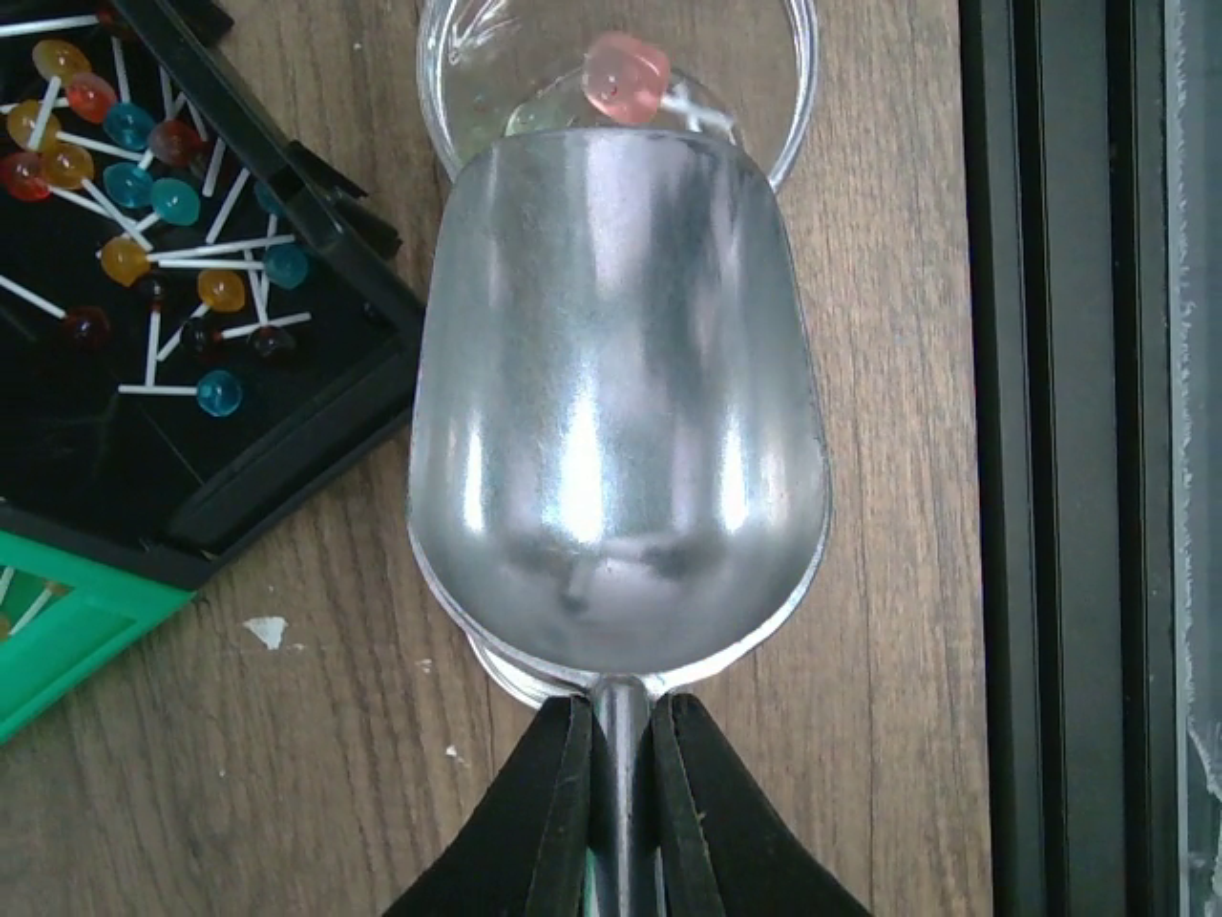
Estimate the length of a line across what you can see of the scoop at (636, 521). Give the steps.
Physical span ≈ 5.8 cm
Edge pixels: (409, 521), (827, 521)
Apparent span = 827 - 409 = 418 px
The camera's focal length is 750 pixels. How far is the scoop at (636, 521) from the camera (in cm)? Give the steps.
Depth = focal length * physical span / apparent span = 750 * 5.8 / 418 = 10.4 cm
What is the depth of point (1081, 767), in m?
0.268
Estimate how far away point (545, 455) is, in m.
0.100
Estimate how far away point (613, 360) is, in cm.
10.2
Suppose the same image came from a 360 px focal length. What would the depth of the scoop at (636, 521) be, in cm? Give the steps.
Depth = focal length * physical span / apparent span = 360 * 5.8 / 418 = 5.0 cm
